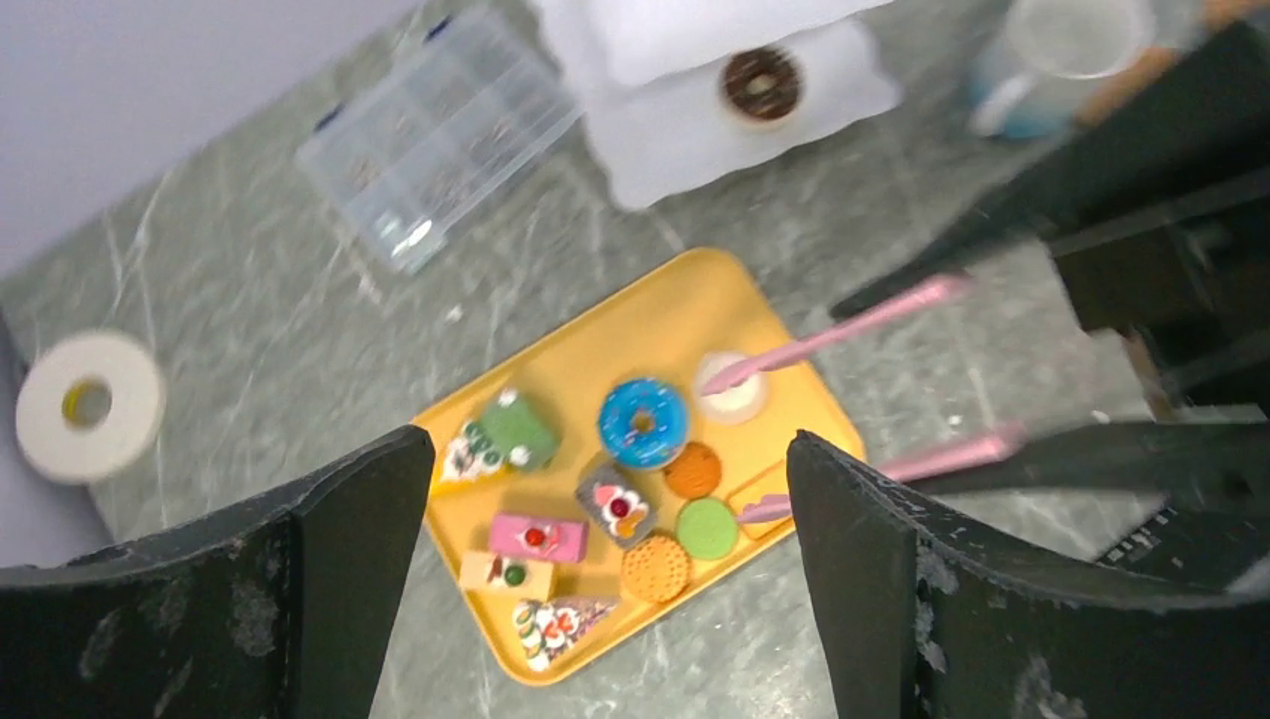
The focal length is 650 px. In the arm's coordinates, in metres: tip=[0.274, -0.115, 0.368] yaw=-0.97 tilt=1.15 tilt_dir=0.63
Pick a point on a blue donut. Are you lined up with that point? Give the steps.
Blue donut: at (644, 421)
Where the gripper would land if lowered straight down: (656, 509)
Error right in the image ≈ -0.009 m
Error up in the image ≈ 0.063 m
Image right, in the arm's axes = (cos(yaw), sin(yaw)) = (cos(-0.97), sin(-0.97)) = (0.565, -0.825)
Image up, in the arm's axes = (-sin(yaw), cos(yaw)) = (0.825, 0.565)
Move = error right · image right + error up · image up = -0.009 · (0.565, -0.825) + 0.063 · (0.825, 0.565) = (0.047, 0.043) m
Goal = tip + move = (0.274, -0.115) + (0.047, 0.043) = (0.321, -0.072) m
Distance to move = √(0.047² + 0.043²) = 0.064 m
Lined up (within 0.02 m)? 0.064 ≥ 0.02, so no
